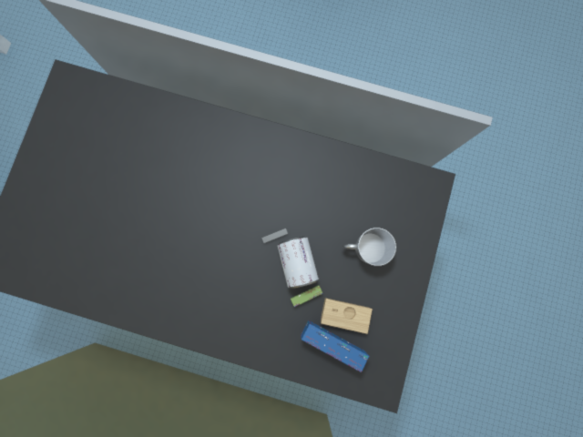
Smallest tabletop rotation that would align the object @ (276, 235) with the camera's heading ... 65°
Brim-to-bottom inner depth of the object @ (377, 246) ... 7.1cm
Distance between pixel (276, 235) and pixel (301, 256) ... 10.2cm
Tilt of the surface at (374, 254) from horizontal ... 0°
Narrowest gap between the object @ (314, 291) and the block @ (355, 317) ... 1.4cm
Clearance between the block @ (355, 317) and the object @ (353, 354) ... 1.0cm
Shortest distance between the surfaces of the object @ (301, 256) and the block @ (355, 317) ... 4.6cm
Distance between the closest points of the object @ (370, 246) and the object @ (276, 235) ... 13.7cm
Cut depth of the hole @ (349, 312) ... 1.1cm
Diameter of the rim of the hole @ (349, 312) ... 2.9cm
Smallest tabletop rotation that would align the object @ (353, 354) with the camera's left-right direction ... 28°
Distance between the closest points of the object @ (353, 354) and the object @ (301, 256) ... 8.5cm
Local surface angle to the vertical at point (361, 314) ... 90°
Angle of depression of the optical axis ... 83°
